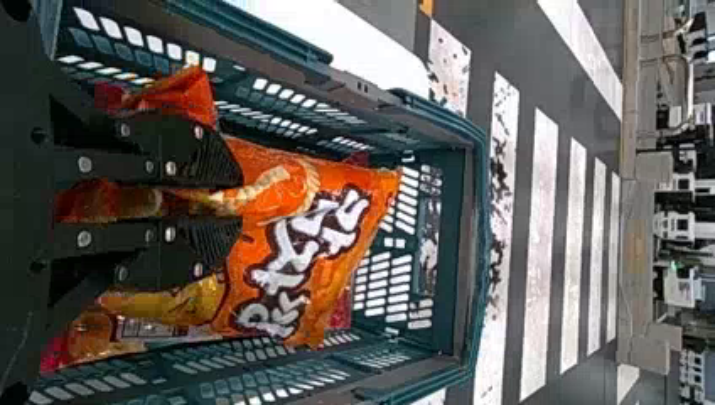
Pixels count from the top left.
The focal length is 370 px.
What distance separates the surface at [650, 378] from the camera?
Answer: about 24 ft
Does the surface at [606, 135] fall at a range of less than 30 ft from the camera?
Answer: yes
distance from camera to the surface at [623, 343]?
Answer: about 17 ft
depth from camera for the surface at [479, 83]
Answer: about 7 ft
